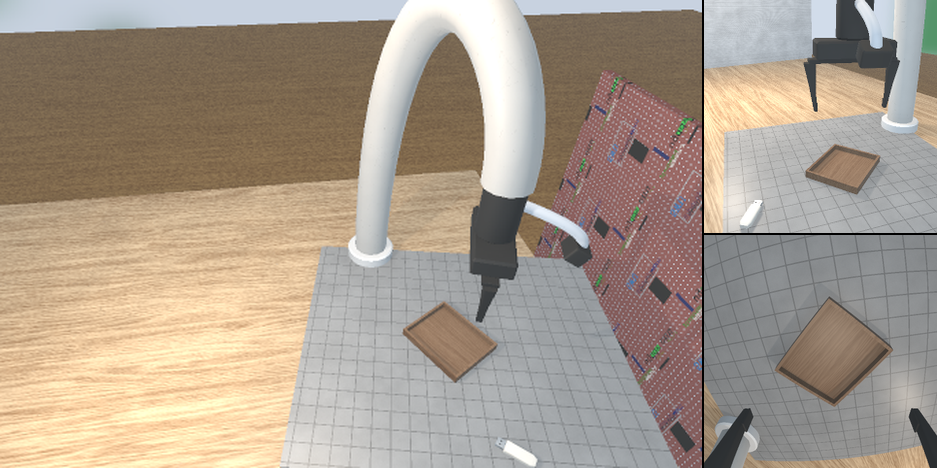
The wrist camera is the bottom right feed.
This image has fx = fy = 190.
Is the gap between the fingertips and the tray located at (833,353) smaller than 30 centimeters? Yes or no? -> yes
